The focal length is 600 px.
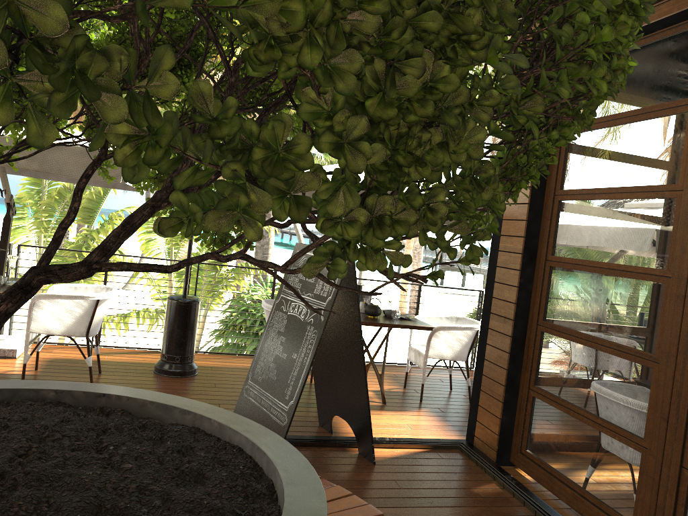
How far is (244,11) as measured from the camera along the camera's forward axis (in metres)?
0.37

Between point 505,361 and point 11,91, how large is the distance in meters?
4.20

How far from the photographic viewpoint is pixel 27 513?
127cm

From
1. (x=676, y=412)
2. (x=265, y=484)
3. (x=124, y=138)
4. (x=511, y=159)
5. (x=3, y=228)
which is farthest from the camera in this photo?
(x=3, y=228)

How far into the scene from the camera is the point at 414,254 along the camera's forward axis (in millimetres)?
24268

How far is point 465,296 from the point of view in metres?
45.8

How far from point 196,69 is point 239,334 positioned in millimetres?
9208

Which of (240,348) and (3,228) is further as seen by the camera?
(240,348)

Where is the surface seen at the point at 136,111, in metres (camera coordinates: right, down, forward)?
(-0.12, -0.08, 0.35)

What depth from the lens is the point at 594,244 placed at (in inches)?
145

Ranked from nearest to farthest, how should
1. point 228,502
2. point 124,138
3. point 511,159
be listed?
1. point 124,138
2. point 511,159
3. point 228,502

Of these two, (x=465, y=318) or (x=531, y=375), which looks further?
(x=465, y=318)

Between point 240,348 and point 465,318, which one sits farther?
point 240,348

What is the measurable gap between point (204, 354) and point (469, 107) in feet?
20.6

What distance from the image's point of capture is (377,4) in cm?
38

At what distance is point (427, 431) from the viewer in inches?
189

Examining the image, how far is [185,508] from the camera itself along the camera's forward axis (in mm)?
1412

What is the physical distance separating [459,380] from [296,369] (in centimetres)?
343

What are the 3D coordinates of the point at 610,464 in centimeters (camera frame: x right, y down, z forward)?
(149, 122, 334)

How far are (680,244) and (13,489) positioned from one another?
302 centimetres

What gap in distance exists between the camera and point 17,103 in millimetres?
2190

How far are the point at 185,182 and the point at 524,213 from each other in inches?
158

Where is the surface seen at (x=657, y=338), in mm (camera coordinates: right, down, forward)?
(1636, 482, 3110)
